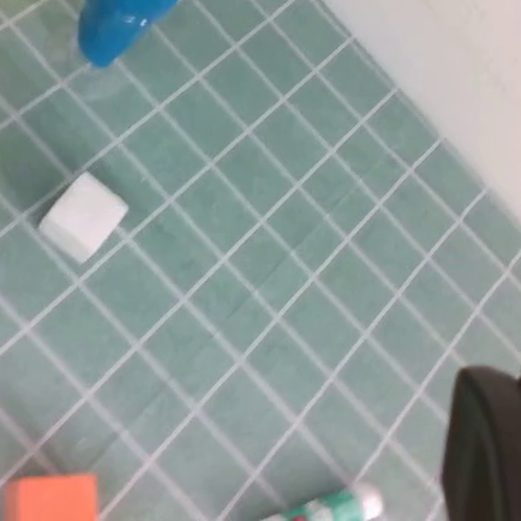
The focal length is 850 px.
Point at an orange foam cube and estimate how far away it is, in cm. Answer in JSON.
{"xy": [37, 499], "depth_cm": 41.2}
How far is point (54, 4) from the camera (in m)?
0.555
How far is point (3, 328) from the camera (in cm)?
47.5
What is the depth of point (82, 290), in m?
0.500
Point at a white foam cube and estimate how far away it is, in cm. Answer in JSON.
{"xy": [89, 211], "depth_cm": 47.8}
